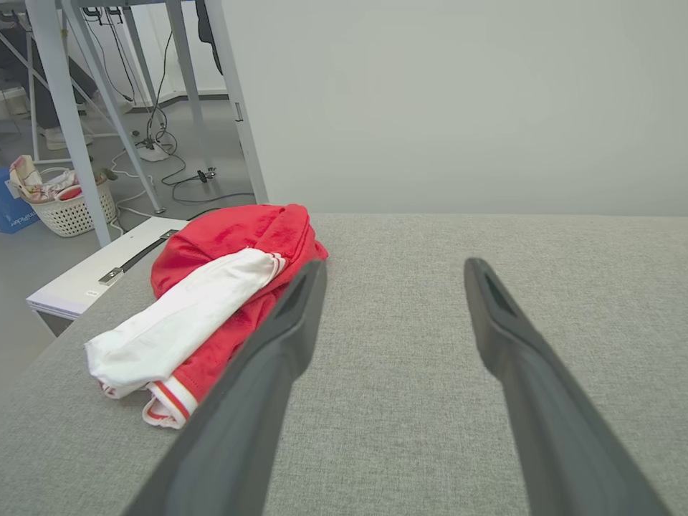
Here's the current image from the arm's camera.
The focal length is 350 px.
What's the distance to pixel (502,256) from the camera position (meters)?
Roughly 0.350 m from the viewpoint.

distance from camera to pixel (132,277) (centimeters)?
42.7 cm from the camera.

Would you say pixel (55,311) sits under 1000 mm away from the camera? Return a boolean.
true

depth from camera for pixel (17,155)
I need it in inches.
80.8 in or so.

